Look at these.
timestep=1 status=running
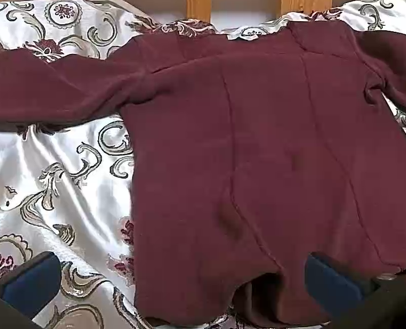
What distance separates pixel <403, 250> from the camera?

about 0.283 m

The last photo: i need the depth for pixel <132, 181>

about 0.350 m

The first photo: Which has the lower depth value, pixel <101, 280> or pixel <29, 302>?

pixel <29, 302>

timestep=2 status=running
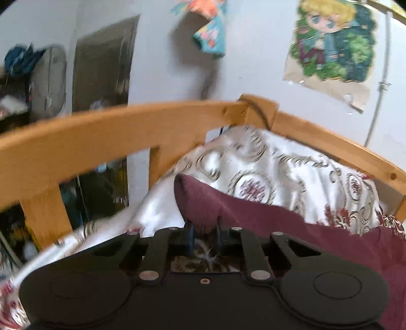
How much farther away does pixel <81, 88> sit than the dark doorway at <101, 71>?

about 0.211 m

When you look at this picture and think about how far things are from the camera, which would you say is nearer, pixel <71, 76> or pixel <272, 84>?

pixel <272, 84>

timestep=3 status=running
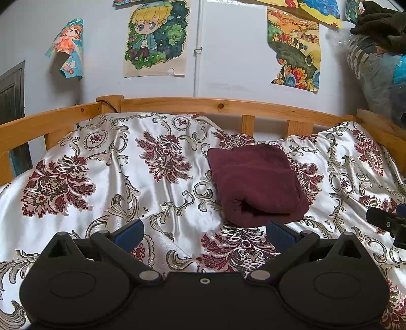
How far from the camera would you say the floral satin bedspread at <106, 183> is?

about 0.312 m

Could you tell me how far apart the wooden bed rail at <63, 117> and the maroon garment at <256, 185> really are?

about 0.525 m

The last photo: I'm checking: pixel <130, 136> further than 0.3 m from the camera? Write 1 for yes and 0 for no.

1

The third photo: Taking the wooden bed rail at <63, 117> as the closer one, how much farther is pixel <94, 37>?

about 0.165 m

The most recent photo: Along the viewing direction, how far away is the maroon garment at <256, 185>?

about 0.340 m

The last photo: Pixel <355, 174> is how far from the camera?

about 0.428 m

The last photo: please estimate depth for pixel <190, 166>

about 0.496 m

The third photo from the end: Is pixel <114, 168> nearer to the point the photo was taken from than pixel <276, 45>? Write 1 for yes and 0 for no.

1

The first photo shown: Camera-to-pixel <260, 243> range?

about 0.278 m

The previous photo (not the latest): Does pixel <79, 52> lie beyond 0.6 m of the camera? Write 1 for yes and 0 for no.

1

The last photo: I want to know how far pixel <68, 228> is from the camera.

about 0.200 m

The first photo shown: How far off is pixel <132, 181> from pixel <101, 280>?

about 0.140 m

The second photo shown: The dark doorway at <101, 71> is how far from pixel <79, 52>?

about 0.560 m

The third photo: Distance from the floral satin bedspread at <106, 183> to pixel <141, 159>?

about 0.118 m

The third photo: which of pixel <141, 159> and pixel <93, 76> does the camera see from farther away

pixel <93, 76>

